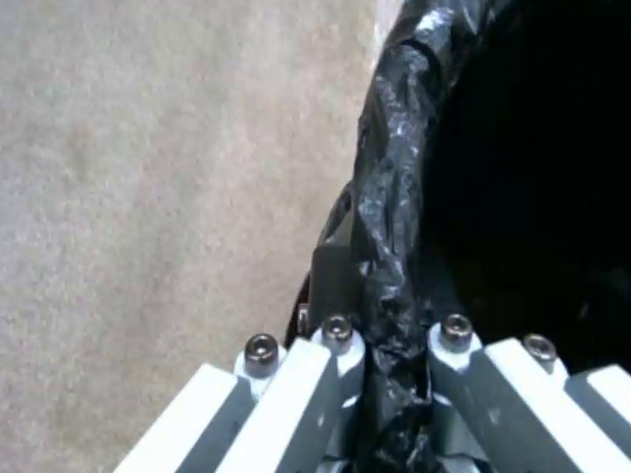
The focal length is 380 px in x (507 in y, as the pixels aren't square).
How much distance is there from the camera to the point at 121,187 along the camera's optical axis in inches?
13.88

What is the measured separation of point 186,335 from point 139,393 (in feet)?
0.156

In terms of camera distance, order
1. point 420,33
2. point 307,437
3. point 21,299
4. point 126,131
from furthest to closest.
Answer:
point 126,131 → point 21,299 → point 420,33 → point 307,437

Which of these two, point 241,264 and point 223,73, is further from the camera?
point 223,73

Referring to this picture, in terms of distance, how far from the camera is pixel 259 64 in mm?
425

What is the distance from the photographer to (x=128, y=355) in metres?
0.316

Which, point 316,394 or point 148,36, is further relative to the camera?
point 148,36

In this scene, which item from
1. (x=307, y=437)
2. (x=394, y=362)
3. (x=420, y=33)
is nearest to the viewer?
(x=307, y=437)

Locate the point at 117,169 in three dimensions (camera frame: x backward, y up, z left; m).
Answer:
(-0.356, 0.046, 0.180)

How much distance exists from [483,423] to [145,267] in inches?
12.49

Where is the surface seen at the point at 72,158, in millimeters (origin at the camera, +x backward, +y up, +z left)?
(-348, 52, 215)

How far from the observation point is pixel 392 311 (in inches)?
3.86

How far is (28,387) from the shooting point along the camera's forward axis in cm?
29.4

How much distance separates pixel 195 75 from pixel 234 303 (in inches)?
7.35

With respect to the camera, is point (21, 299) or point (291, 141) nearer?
point (21, 299)

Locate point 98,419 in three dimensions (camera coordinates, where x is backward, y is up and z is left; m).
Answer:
(-0.298, -0.105, 0.165)

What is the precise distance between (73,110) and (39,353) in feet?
0.545

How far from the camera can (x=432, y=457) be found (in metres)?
0.093

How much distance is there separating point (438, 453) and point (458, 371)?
20 millimetres

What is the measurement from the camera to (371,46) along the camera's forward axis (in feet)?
1.546

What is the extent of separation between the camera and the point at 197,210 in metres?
0.362

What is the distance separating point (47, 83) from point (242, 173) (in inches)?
7.26

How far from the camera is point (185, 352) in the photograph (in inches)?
12.83
